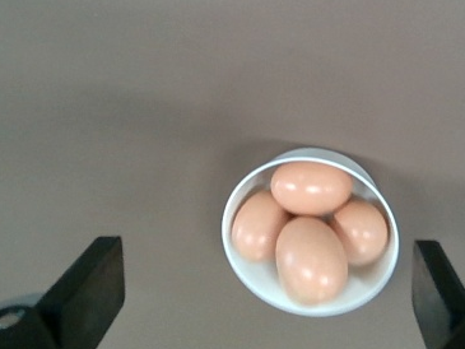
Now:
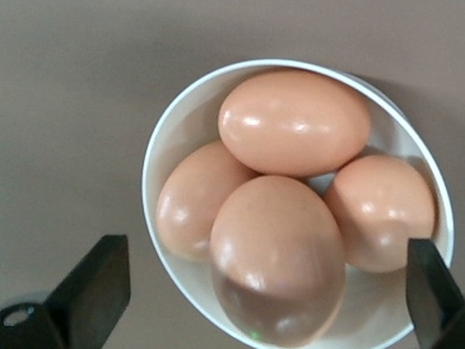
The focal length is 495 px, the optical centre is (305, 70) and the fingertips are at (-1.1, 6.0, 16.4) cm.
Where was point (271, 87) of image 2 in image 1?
[299, 167]
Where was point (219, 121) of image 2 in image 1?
[271, 185]
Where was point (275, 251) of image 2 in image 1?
[316, 258]
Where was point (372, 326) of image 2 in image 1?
[354, 293]
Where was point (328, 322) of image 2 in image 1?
[336, 293]
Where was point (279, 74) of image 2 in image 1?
[303, 162]
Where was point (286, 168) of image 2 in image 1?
[309, 211]
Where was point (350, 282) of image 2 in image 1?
[348, 271]
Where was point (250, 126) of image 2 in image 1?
[289, 189]
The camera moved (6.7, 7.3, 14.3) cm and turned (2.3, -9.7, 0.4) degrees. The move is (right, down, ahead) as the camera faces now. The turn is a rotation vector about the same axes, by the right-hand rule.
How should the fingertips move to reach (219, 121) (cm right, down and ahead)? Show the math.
In image 1: (271, 185)
Lens distortion: small
With the camera's turn undone = (271, 185) rotated by (-2.3, 9.7, -0.4) degrees = (356, 207)
Parallax in x = 356 - 219 = 137 px
Pixels from centre = 356 - 305 = 51 px
Depth = (focal length · move right - pixels from centre · move ahead) / parallax = (495 · 6.7 - 51 · 14.3) / 137 = (3316.5 - 729.3) / 137 = 2587.2 / 137 = 18.9 cm
Right of the camera = (x - centre x) · depth / focal length = (219 - 305) · 18.9 / 495 = -3.3 cm
Down from the camera = (y - centre y) · depth / focal length = (121 - 70) · 18.9 / 495 = 1.9 cm
From the fingertips = (right, down, depth) - fingertips = (-3.3, 1.9, 18.9) - (-1.1, 6.0, 16.4) = (-2.2, -4.1, 2.5) cm
Would closing now pinch that exact spot? no
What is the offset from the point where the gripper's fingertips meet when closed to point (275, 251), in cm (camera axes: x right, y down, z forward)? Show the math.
In image 1: (316, 258)
Lens distortion: small
With the camera's turn undone = (316, 258) rotated by (-2.3, 9.7, -0.4) degrees = (403, 285)
Parallax in x = 403 - 275 = 128 px
Pixels from centre = 403 - 305 = 98 px
Depth = (focal length · move right - pixels from centre · move ahead) / parallax = (495 · 6.7 - 98 · 14.3) / 128 = (3316.5 - 1401.4) / 128 = 1915.1 / 128 = 15.0 cm
Right of the camera = (x - centre x) · depth / focal length = (275 - 305) · 15.0 / 495 = -0.9 cm
Down from the camera = (y - centre y) · depth / focal length = (251 - 70) · 15.0 / 495 = 5.5 cm
From the fingertips = (right, down, depth) - fingertips = (-0.9, 5.5, 15.0) - (-1.1, 6.0, 16.4) = (0.2, -0.5, -1.4) cm
Would closing now pinch that exact spot? yes
